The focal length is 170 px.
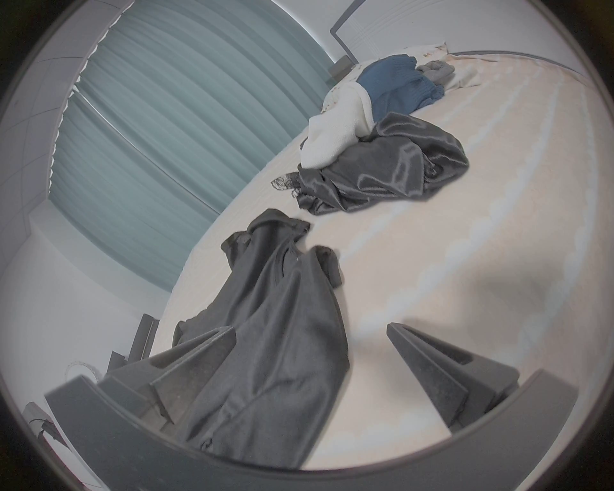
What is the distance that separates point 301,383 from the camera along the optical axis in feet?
0.366

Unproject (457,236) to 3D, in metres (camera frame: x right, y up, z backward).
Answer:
(0.112, 0.007, -0.096)

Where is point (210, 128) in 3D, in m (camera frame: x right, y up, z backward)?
(-0.777, 0.952, -1.051)

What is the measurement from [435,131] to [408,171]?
6.0 cm

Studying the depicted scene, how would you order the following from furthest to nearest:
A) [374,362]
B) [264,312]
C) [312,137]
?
[312,137] → [264,312] → [374,362]

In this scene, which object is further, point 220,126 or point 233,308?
point 220,126

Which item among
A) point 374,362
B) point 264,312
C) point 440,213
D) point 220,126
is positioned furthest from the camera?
point 220,126

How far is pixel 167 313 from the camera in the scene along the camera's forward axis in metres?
0.706

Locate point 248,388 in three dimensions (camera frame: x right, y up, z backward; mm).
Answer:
(-62, -153, -137)

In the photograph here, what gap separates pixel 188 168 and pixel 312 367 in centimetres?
169.8

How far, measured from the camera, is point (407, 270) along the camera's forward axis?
0.369 ft

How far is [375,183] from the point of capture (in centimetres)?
15.6

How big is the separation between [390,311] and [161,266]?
2.532m

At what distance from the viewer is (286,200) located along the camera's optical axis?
1.165 ft

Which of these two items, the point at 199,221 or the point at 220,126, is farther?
the point at 199,221

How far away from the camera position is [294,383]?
4.53 inches

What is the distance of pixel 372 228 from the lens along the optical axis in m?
0.158

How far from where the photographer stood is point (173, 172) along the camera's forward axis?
1.168 m

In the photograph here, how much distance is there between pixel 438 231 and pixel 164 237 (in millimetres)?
2204

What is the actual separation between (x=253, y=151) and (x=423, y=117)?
1.367m

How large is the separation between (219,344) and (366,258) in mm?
129

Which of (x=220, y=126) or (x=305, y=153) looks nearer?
(x=305, y=153)

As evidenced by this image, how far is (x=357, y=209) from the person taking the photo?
19.0cm
